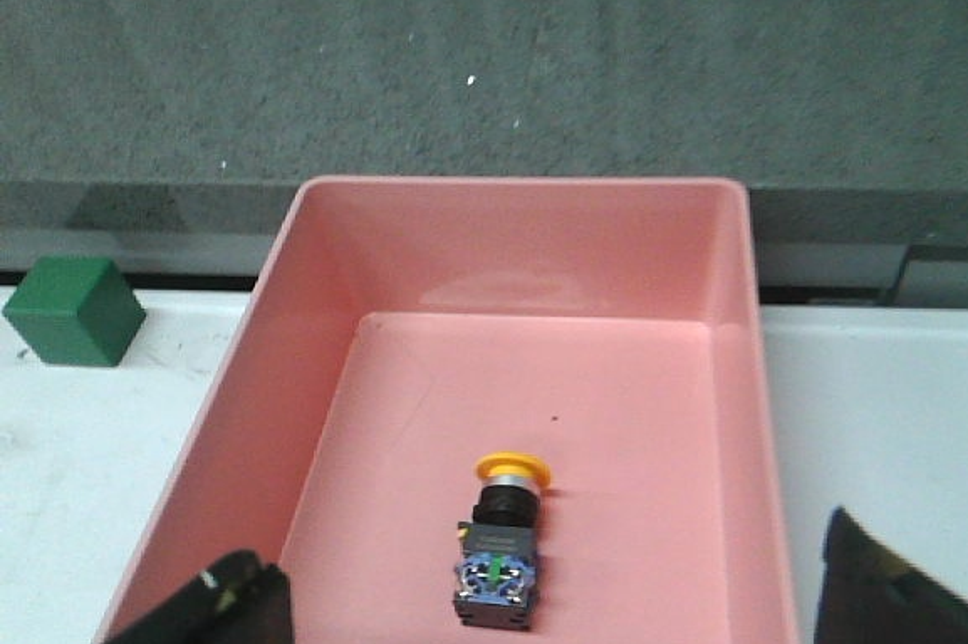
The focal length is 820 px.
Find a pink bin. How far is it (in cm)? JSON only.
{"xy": [438, 322], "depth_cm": 51.5}
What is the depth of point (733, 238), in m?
0.430
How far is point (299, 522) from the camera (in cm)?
43.1
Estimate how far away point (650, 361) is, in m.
0.485
